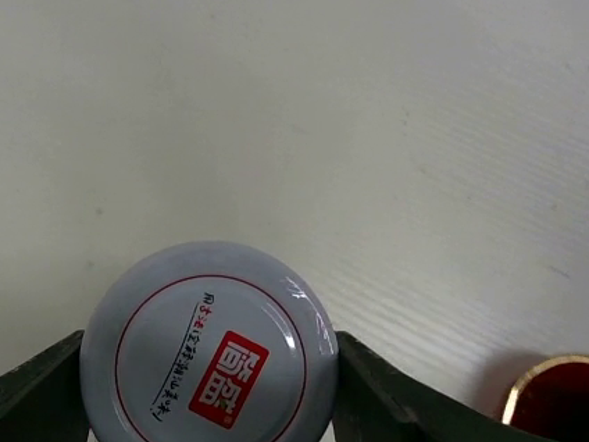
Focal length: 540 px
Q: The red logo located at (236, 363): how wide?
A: 0.011 metres
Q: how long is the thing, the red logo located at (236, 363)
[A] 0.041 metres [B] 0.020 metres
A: [B]
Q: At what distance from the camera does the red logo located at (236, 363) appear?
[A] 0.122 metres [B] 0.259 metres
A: [A]
